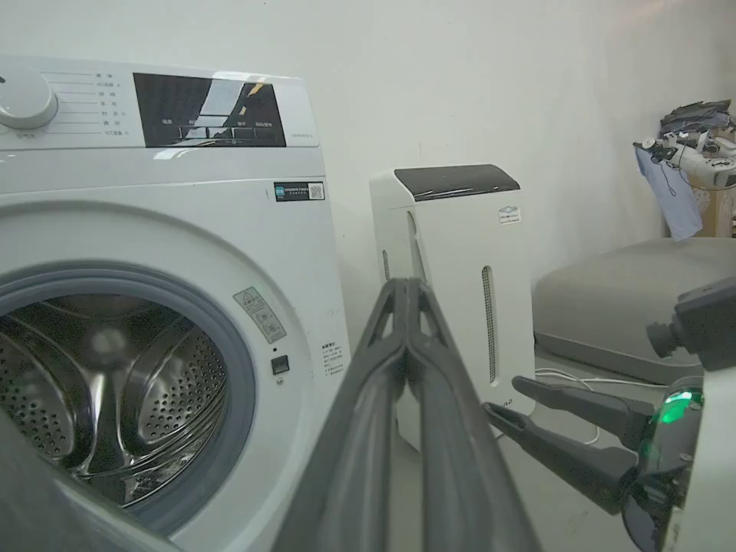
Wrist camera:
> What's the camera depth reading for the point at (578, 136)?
about 1406 mm
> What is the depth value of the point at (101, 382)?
about 463 mm
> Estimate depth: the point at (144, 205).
about 420 mm
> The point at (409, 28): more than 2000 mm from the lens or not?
no
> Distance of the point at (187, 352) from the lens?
about 490 mm
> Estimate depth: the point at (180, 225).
about 442 mm
